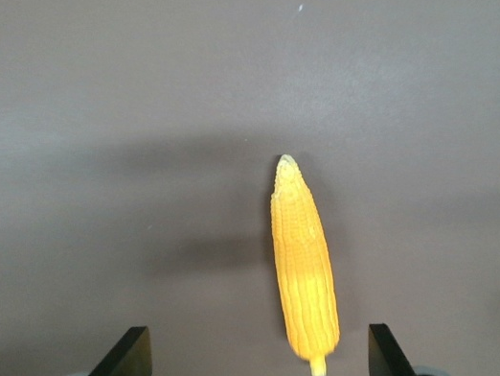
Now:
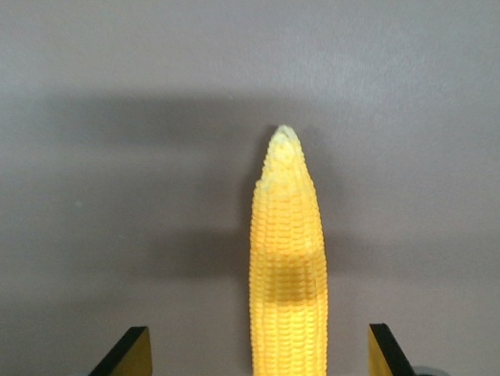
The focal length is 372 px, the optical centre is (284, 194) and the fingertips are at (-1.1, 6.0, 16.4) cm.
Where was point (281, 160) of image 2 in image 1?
[285, 177]
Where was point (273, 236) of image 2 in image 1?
[287, 228]
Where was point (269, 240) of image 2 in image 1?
[285, 231]
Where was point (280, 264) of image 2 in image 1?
[294, 247]
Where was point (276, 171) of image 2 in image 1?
[283, 185]
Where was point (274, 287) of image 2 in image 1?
[292, 264]
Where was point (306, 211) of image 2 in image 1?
[307, 209]
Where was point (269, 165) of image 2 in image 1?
[278, 182]
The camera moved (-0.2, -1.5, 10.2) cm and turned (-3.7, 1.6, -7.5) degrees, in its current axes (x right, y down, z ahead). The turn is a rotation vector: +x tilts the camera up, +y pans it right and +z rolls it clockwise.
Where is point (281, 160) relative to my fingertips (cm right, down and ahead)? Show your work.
Same point in image 1: (285, 177)
Lens distortion: small
Without the rotation = (285, 177) rotated by (3.7, -1.6, 7.5) degrees = (278, 152)
Shift in y = 152 - 160 = -8 px, too small to triangulate
Depth by eye ≈ 20.6 cm
Right of the camera = (x - centre x) · depth / focal length = (281 - 284) · 20.6 / 372 = -0.2 cm
Down from the camera = (y - centre y) · depth / focal length = (160 - 194) · 20.6 / 372 = -1.9 cm
From the fingertips = (right, down, depth) - fingertips = (-0.2, -1.9, 20.6) - (-1.1, 6.0, 16.4) = (0.9, -7.9, 4.2) cm
Between the fingers? no
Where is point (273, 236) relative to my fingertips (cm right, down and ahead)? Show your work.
Same point in image 1: (287, 228)
Lens distortion: small
Without the rotation = (287, 228) rotated by (3.7, -1.6, 7.5) degrees = (274, 203)
Shift in y = 203 - 236 = -33 px
Pixels from centre = 203 - 194 = 9 px
Depth = (focal length · move down - pixels from centre · move ahead) / shift = (372 · (-1.5) - 9 · 10.2) / (-33) = (-558 - 91.8) / (-33) = -649.8 / (-33) = 19.7 cm
Right of the camera = (x - centre x) · depth / focal length = (273 - 284) · 19.7 / 372 = -0.6 cm
Down from the camera = (y - centre y) · depth / focal length = (236 - 194) · 19.7 / 372 = 2.2 cm
From the fingertips = (right, down, depth) - fingertips = (-0.6, 2.2, 19.7) - (-1.1, 6.0, 16.4) = (0.5, -3.8, 3.3) cm
Between the fingers? no
